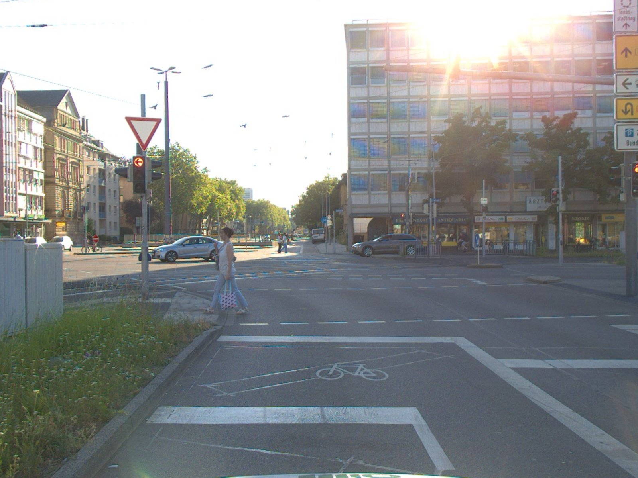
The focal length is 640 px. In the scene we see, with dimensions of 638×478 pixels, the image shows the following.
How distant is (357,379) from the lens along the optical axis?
6.86m

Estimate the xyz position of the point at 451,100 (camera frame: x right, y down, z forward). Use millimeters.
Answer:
(11864, -11789, 57606)

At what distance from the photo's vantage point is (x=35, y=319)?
7825 millimetres

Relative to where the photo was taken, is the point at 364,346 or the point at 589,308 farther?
the point at 589,308

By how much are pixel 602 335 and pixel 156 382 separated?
6.96m

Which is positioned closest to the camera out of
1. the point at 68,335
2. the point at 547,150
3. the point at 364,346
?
the point at 68,335

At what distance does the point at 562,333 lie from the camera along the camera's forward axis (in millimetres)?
10024

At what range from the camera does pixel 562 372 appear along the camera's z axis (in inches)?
286

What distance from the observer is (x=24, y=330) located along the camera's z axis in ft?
23.9

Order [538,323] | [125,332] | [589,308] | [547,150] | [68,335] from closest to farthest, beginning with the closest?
1. [68,335]
2. [125,332]
3. [538,323]
4. [589,308]
5. [547,150]

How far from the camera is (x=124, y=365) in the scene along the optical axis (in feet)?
20.8

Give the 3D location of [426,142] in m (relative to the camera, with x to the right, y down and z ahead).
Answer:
(9.69, -8.28, 57.79)

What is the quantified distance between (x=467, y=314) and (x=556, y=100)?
49821mm

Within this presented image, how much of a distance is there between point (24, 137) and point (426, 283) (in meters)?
72.2

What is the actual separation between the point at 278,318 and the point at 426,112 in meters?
48.9

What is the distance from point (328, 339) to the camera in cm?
936

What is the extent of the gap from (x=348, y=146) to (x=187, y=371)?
52251mm

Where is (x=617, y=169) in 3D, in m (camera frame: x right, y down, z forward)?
(25.08, -5.55, 54.16)

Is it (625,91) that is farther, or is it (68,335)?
(625,91)

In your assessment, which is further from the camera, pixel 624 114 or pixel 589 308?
pixel 624 114

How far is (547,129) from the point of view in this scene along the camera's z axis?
173ft

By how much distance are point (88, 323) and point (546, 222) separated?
187 ft

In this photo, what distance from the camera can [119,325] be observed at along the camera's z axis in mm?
7849
